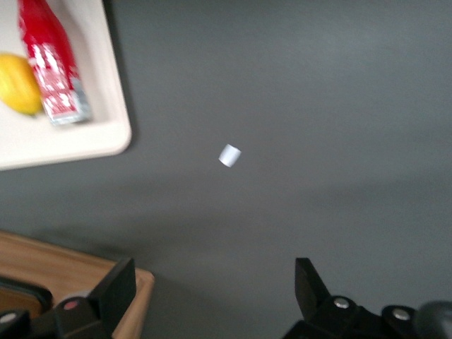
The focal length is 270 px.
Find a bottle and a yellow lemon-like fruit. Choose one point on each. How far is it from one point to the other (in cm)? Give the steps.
Bottle: pixel (43, 33), depth ≈ 32.5 cm
Yellow lemon-like fruit: pixel (19, 88), depth ≈ 34.3 cm
Offset in the image plane ≈ 7.5 cm
Depth offset = 34.3 − 32.5 = 1.8 cm
Distance = √(offset in the image plane² + depth offset²) = √(7.5² + 1.8²) = 7.7 cm
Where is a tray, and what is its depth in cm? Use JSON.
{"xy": [30, 141], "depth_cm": 39.9}
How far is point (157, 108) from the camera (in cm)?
39.1
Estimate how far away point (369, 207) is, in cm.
42.7
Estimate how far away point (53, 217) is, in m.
0.43
